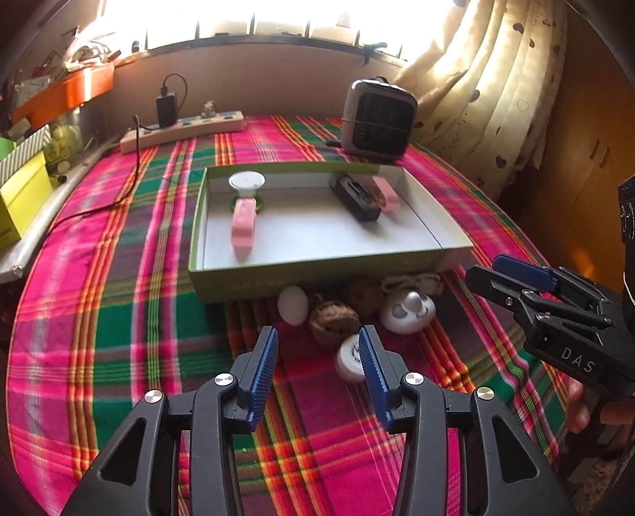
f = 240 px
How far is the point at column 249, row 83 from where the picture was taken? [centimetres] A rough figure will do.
Roughly 46 cm from the viewpoint.
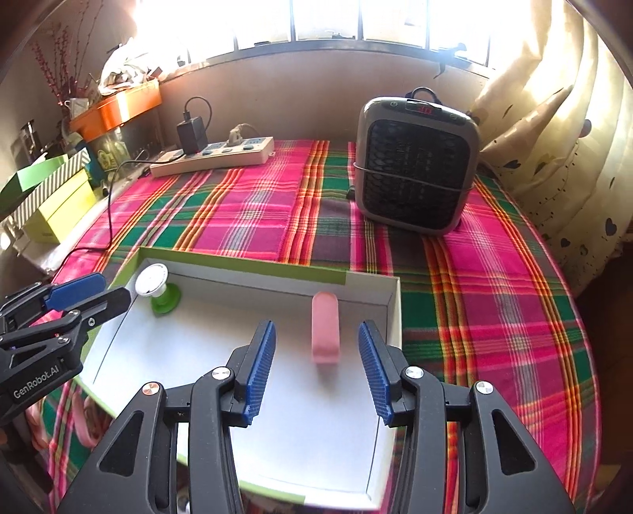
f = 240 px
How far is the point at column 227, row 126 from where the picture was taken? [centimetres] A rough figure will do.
Roughly 50 cm from the viewpoint.
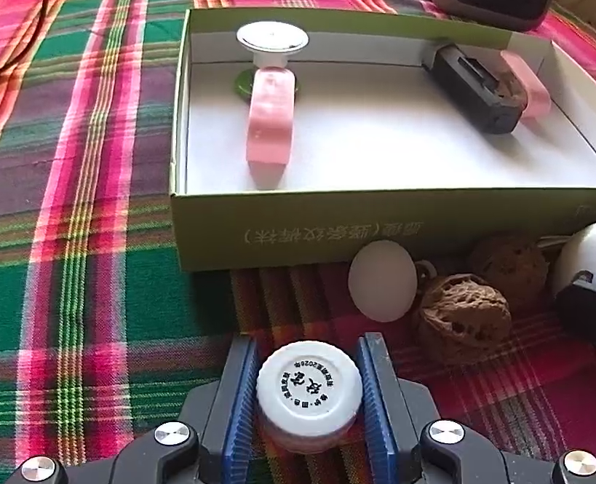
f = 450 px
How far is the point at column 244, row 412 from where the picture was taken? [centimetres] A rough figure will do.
Roughly 9 cm from the viewpoint.
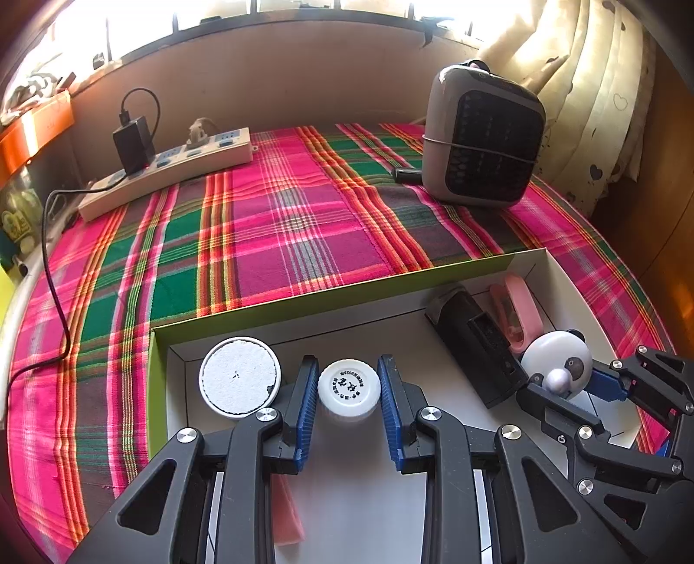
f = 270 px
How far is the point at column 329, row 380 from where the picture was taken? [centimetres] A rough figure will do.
Roughly 11 cm from the viewpoint.
